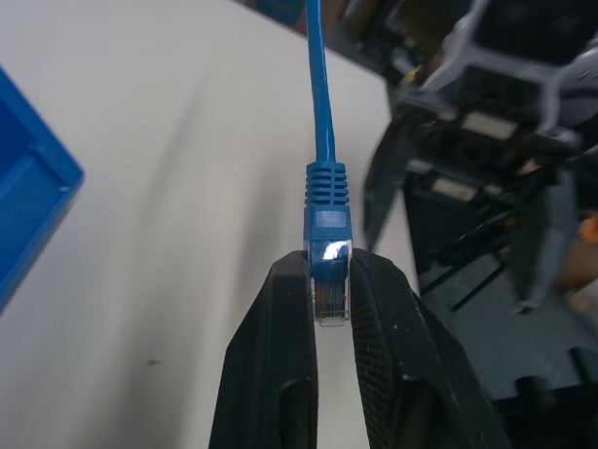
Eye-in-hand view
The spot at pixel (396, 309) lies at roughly 70 millimeters from the camera.
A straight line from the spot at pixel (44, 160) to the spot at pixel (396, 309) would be 203 millimeters long.
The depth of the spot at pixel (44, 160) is 196 millimeters.
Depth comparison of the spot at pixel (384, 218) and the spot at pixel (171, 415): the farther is the spot at pixel (171, 415).
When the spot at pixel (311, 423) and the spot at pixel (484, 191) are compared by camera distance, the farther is the spot at pixel (484, 191).
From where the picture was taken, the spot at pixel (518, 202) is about 161 millimeters away.
